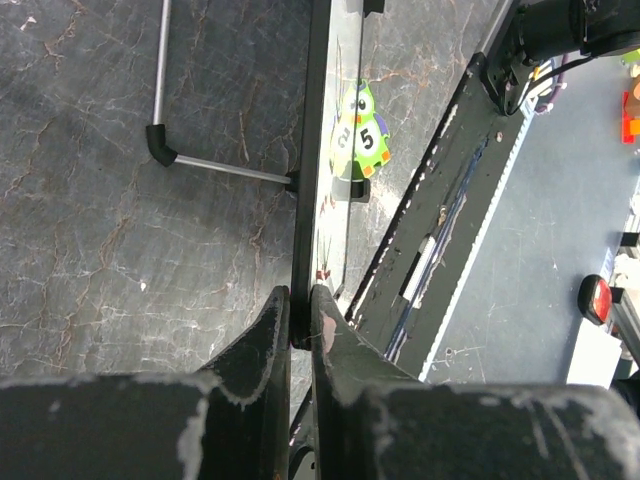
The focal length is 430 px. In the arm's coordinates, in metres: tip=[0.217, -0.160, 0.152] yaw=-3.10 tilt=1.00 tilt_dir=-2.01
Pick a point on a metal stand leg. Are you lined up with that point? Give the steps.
Metal stand leg: at (166, 155)
Where the gripper would land if lowered straight down: (165, 264)
Error right in the picture ≈ 0.000 m
Error up in the picture ≈ 0.066 m
Picture right, in the arm's axes = (cos(yaw), sin(yaw)) = (cos(-3.10), sin(-3.10)) = (-0.999, -0.042)
Picture up, in the arm's axes = (-sin(yaw), cos(yaw)) = (0.042, -0.999)
Move = error right × picture right + error up × picture up = 0.000 × (-0.999, -0.042) + 0.066 × (0.042, -0.999) = (0.003, -0.066) m
Goal = tip + move = (0.217, -0.160) + (0.003, -0.066) = (0.220, -0.226) m
Distance to move = √(0.003² + (-0.066)²) = 0.066 m
Lined up (within 0.02 m)? 0.066 ≥ 0.02, so no
